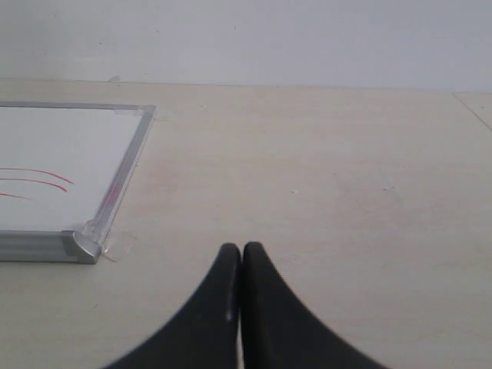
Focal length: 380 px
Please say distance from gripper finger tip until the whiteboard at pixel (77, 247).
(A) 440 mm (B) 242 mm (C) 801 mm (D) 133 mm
B
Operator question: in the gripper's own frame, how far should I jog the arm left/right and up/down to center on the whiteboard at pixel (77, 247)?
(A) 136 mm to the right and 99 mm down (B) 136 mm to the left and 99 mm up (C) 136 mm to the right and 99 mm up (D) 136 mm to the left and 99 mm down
D
